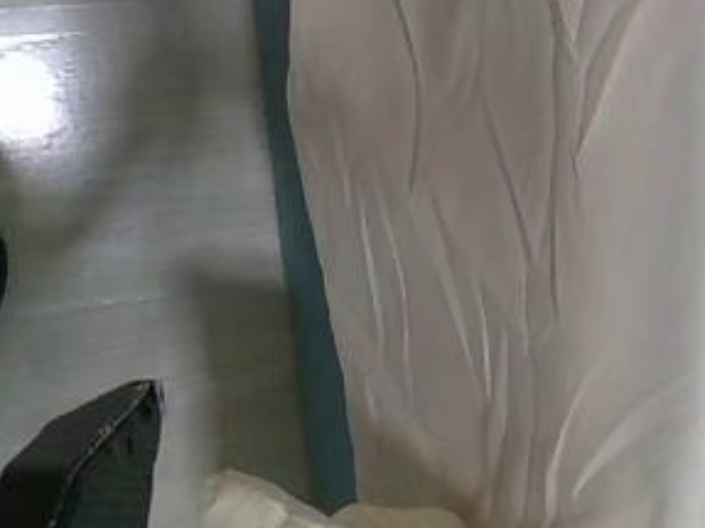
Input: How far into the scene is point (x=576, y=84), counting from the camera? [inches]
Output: approximately 10.4 inches
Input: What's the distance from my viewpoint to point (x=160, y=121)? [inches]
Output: approximately 25.2 inches
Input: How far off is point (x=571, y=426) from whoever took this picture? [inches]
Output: approximately 11.6 inches
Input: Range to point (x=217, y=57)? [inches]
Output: approximately 25.2 inches
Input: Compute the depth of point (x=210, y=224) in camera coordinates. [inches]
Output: approximately 26.1 inches
